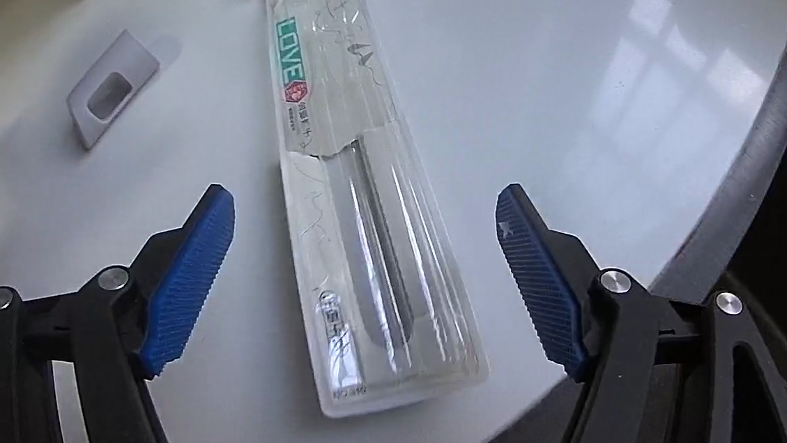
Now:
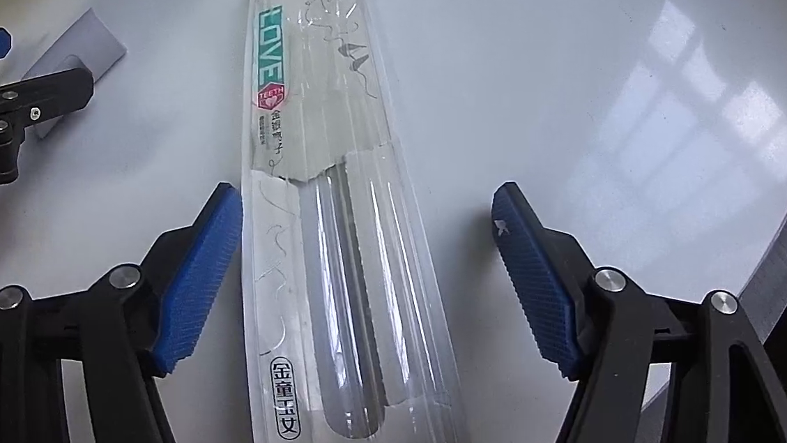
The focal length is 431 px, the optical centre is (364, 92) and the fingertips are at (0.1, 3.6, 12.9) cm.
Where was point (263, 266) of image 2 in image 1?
[305, 223]
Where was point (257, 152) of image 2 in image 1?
[290, 137]
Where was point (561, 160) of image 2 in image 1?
[557, 139]
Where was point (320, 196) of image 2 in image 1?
[344, 166]
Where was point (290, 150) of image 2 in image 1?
[317, 133]
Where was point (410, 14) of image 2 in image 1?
[406, 16]
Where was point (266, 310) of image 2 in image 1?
[312, 256]
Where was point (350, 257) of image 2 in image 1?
[375, 208]
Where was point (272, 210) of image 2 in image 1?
[308, 180]
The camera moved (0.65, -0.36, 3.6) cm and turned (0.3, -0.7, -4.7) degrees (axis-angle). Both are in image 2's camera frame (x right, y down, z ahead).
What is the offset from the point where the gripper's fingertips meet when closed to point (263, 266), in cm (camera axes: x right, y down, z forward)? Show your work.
Same point in image 1: (305, 223)
Lens distortion: too large to triangulate
Depth by eye: about 12.0 cm
Right of the camera: about -3.1 cm
Down from the camera: about 5.3 cm
From the fingertips = (right, down, depth) - fingertips = (-3.1, 5.3, 12.0) - (0.1, 3.6, 12.9) = (-3.2, 1.7, -0.9) cm
If I closed now, would that point be between the fingertips? maybe
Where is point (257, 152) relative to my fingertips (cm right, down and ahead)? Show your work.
Same point in image 1: (290, 137)
Lens distortion: small
With the camera's turn undone = (290, 137) rotated by (-0.3, 0.7, 4.7) degrees = (292, 133)
Shift in x = 292 - 257 = 35 px
Pixels from centre = 292 - 364 = -72 px
Depth = (focal length * move right - pixels from centre * move ahead) / shift = (431 * 0.65 - (-72) * 3.6) / 35 = (280.15 - (-259.2)) / 35 = 539.35 / 35 = 15.4 cm
Right of the camera = (x - centre x) * depth / focal length = (257 - 364) * 15.4 / 431 = -3.8 cm
Down from the camera = (y - centre y) * depth / focal length = (152 - 92) * 15.4 / 431 = 2.1 cm
From the fingertips = (right, down, depth) - fingertips = (-3.8, 2.1, 15.4) - (0.1, 3.6, 12.9) = (-3.9, -1.5, 2.5) cm
If I closed now, would that point be between the fingertips? no
